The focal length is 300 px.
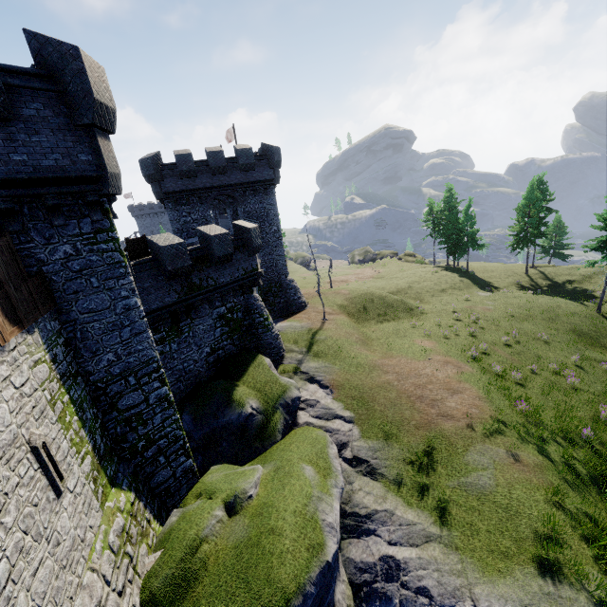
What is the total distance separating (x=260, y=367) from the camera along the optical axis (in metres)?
19.5

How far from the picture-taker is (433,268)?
4597 cm

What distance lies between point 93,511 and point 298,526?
229 inches

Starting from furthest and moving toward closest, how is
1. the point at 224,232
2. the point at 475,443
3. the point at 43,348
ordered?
the point at 224,232, the point at 475,443, the point at 43,348

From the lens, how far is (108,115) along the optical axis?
920 centimetres

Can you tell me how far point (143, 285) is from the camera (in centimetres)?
1542

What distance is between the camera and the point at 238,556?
906 centimetres

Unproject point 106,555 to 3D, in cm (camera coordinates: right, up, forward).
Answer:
(-506, -648, 780)

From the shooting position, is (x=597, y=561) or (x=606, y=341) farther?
(x=606, y=341)

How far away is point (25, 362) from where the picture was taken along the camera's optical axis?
6.95m

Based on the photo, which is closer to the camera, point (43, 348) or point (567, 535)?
point (43, 348)

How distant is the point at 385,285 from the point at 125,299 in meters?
35.4

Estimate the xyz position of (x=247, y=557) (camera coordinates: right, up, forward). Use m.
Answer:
(-1.66, -7.48, 8.95)

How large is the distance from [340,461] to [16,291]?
14.2 m

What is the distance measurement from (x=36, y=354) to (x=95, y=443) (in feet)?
11.6

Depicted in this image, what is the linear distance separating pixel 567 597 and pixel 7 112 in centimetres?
1904

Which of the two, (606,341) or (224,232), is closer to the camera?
(224,232)

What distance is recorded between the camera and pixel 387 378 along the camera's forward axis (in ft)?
63.5

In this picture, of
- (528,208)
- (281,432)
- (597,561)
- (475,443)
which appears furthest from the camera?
(528,208)

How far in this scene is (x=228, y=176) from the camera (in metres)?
26.7

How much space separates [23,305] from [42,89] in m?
5.65

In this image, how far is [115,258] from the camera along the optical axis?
10.1 meters

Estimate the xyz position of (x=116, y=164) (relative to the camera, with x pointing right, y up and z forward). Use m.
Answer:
(-6.00, 4.45, 9.73)
